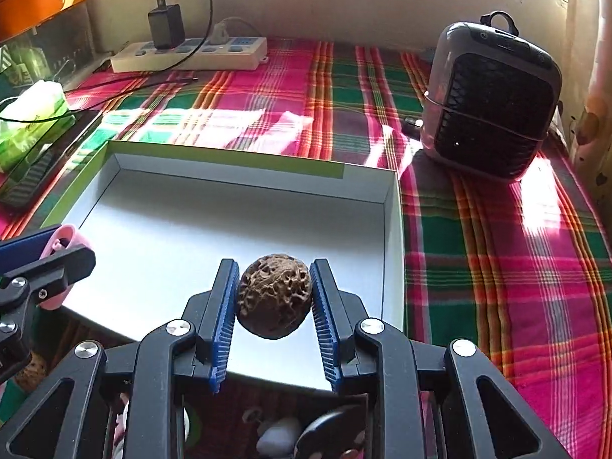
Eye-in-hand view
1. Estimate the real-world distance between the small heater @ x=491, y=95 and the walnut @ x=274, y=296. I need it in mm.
219 mm
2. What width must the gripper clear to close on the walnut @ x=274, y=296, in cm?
2.6 cm
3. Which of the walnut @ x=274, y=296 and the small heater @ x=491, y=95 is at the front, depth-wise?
the walnut
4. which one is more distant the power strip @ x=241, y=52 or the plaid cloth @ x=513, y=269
the power strip
